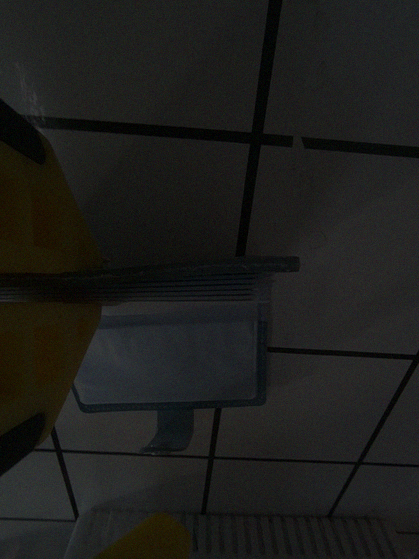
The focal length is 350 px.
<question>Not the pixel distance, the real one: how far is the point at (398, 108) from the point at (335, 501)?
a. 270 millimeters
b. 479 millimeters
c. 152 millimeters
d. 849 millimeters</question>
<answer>a.</answer>
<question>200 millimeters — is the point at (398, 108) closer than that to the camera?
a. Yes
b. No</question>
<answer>a.</answer>
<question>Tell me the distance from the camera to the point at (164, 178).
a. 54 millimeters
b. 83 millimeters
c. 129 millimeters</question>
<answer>c.</answer>
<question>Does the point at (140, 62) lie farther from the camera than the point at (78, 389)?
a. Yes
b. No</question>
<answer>b.</answer>
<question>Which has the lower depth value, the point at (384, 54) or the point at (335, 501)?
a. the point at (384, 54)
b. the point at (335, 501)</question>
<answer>a.</answer>
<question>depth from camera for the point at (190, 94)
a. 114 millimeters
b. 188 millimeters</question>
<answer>a.</answer>
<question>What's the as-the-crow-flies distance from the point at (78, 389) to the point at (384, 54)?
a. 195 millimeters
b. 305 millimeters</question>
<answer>a.</answer>
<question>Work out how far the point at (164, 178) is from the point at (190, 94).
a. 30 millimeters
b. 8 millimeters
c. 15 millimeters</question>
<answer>a.</answer>
